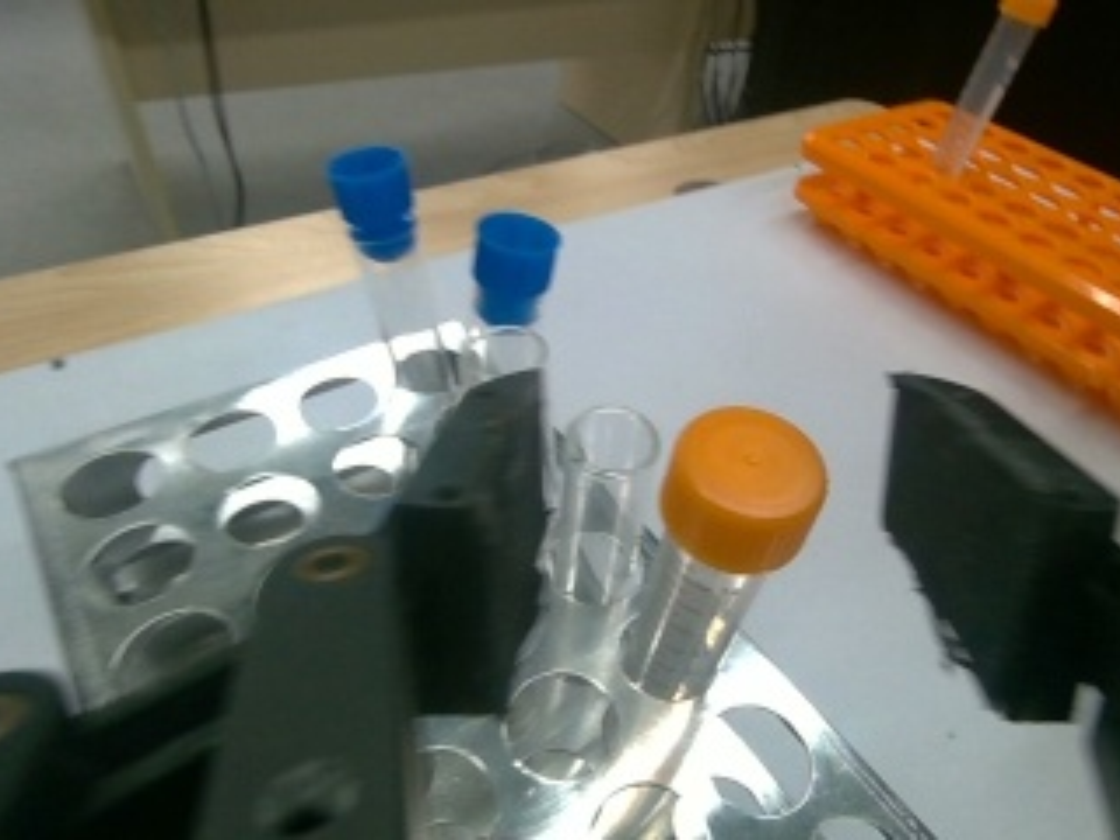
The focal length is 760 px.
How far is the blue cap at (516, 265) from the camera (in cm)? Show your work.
Real size ≈ 2.1 cm
Edges: (516, 215), (516, 323)
Apparent size = 323 − 215 = 108 px
Distance from the camera = focal length × real size / apparent size = 760 × 2.1 / 108 = 14.8 cm
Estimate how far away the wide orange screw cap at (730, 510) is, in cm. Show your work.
Real size ≈ 2.2 cm
Edges: (705, 561), (777, 417)
Apparent size = √((777 − 705)² + (561 − 417)²) = 161 px
Distance from the camera = focal length × real size / apparent size = 760 × 2.2 / 161 = 10.4 cm
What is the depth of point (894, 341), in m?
0.35
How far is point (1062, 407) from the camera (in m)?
0.33
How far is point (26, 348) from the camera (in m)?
0.31
